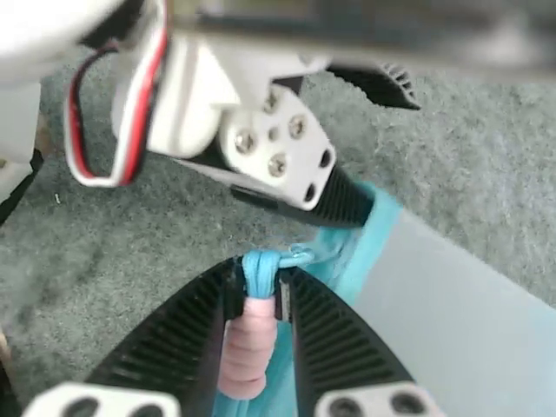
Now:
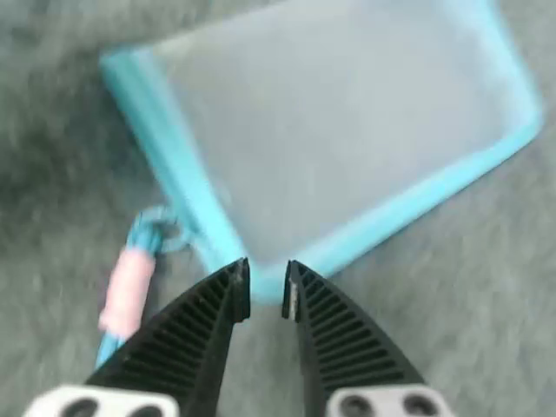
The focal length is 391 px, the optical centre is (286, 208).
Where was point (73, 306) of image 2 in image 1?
[242, 240]
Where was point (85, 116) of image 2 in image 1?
hidden
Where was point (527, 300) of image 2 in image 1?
out of view
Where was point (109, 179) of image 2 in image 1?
hidden
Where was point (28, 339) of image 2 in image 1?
[208, 254]
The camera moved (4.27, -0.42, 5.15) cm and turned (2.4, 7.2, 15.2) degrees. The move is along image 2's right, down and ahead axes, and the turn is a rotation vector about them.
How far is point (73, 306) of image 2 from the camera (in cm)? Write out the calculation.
Same point in image 1: (242, 240)
Lens distortion: small
Without the rotation = (242, 240) rotated by (-2.4, -7.2, -15.2) degrees = (204, 275)
Disparity in x = 204 - 73 = 131 px
Pixels from centre = 204 - 286 = -82 px
Depth = (focal length × move right - pixels from centre × move ahead) / disparity = (391 × 4.27 - (-82) × 5.15) / 131 = (1669.57 - (-422.3)) / 131 = 2091.87 / 131 = 16.0 cm
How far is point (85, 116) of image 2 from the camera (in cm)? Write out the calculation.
Same point in image 1: hidden, so can't triangulate
Estimated depth ≈ 17.9 cm
